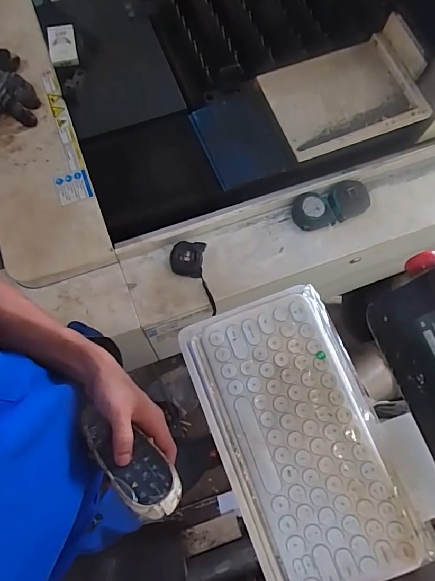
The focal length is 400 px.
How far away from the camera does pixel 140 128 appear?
900 millimetres

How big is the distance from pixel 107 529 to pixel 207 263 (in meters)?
0.51

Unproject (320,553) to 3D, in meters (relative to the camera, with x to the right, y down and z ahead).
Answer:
(0.100, 0.254, 0.396)

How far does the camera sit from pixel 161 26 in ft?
3.28

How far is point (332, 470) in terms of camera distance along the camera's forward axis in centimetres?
41.6

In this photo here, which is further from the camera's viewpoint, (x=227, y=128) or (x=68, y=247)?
(x=227, y=128)

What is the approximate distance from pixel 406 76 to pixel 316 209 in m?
0.37

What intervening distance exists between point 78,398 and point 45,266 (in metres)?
0.39

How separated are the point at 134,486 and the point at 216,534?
3.756ft

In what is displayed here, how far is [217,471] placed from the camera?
4.753 ft

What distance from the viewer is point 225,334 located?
0.45m

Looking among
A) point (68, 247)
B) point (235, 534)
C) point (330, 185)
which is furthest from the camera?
point (235, 534)

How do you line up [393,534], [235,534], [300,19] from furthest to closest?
[235,534], [300,19], [393,534]

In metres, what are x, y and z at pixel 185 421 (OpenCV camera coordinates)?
(-0.121, 0.488, 1.499)

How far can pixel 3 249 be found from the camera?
776 millimetres

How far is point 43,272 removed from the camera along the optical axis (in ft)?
2.52

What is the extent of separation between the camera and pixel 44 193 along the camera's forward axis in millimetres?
806

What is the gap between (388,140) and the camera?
3.045ft

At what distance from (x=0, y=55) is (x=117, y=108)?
288 millimetres

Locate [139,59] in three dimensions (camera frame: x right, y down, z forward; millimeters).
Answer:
(-187, -553, 956)

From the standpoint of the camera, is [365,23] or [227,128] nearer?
[227,128]

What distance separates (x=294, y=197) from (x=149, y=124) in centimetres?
36.5

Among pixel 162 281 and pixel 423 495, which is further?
pixel 162 281
